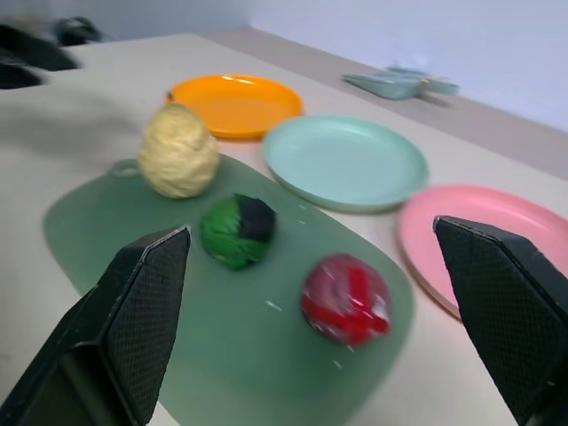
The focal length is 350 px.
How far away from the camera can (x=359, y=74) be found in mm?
714

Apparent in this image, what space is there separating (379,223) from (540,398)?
291 millimetres

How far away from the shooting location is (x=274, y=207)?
0.350m

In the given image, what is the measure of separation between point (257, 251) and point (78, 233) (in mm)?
160

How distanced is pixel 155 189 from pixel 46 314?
0.442 feet

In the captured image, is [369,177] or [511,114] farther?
[511,114]

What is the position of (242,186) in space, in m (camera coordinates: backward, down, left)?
(-0.372, -0.027, 0.040)

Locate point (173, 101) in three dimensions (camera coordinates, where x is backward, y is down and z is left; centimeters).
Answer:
(-50.9, -16.2, 15.6)

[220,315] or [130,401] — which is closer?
[130,401]

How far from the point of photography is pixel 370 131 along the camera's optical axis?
0.467 m

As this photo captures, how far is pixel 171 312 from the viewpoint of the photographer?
0.275 ft

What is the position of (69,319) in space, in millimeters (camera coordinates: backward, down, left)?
(-60, 19, 37)

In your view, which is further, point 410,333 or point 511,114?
point 511,114

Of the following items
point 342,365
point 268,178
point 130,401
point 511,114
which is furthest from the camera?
point 511,114

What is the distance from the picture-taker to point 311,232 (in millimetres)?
327

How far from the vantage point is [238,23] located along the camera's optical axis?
93.3 cm

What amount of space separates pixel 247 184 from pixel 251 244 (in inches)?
4.97

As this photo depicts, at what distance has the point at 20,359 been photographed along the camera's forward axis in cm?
21.6

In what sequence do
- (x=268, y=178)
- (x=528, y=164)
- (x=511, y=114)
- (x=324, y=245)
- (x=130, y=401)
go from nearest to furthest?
(x=130, y=401) < (x=324, y=245) < (x=268, y=178) < (x=528, y=164) < (x=511, y=114)

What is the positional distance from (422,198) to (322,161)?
0.403 ft

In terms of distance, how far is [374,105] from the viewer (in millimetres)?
593

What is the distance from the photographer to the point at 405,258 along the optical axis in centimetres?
31.2
